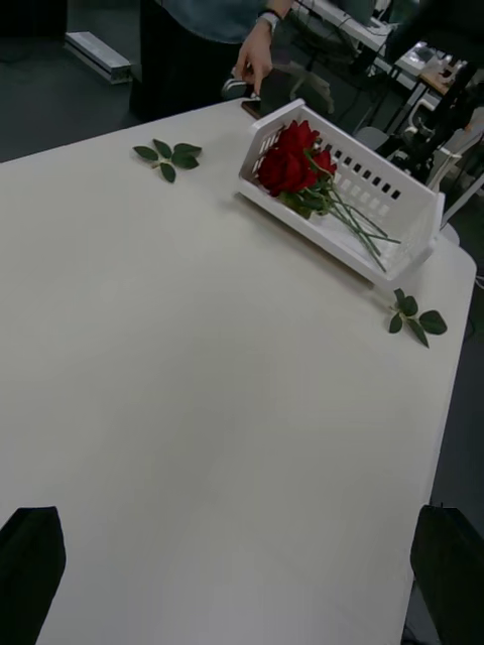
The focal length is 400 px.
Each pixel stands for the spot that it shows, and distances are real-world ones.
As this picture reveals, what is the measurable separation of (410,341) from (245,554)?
0.453 meters

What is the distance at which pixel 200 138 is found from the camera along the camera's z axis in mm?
806

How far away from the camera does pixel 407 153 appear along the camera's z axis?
1127mm

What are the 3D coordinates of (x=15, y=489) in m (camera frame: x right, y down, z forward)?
(-0.190, 0.142, 0.332)

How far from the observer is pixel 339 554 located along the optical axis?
403mm

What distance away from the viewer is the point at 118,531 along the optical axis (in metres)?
0.342

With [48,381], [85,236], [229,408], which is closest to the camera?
[48,381]

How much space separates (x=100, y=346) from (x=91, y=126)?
196.3 cm

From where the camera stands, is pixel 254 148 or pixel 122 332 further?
pixel 254 148

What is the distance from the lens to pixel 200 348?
0.494m

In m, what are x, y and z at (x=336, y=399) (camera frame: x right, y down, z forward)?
(0.128, 0.103, 0.526)

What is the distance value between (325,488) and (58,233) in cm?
45.8

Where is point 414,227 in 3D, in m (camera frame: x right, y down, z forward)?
(0.351, -0.192, 0.789)

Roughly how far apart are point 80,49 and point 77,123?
740 mm

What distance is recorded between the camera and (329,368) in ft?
1.825

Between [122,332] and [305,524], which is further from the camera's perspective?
[122,332]

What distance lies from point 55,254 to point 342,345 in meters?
0.416

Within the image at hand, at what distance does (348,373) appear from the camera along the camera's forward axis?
565 mm

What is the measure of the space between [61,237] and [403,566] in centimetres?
56.4

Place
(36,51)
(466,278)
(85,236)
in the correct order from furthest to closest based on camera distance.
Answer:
1. (36,51)
2. (466,278)
3. (85,236)

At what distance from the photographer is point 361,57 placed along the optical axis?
3260mm

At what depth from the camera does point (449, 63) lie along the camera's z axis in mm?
2479

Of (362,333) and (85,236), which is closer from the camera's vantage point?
(85,236)
